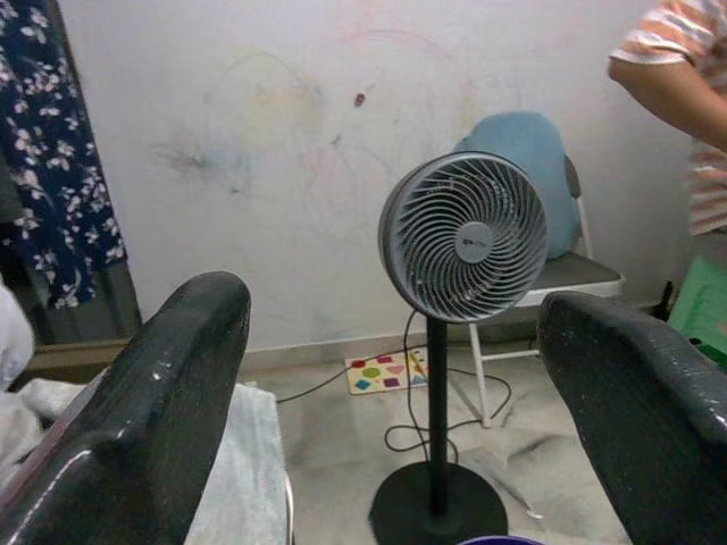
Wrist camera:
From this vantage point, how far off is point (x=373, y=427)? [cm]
Relative to the camera, point (x=373, y=427) sits at a depth of 126.3cm.
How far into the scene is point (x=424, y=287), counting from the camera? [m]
The distance between the lens and point (x=424, y=287) is 0.699m.
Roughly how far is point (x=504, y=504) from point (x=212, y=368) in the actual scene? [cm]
The 3D distance between point (x=504, y=504) and point (x=212, y=368) comes to 111.8cm.
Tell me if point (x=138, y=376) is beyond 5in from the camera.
No.
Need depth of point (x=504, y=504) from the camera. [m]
From the lens, point (x=504, y=504) is about 1.022m away.
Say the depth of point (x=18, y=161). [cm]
Point (x=18, y=161) has a depth from the camera of 77.9cm.
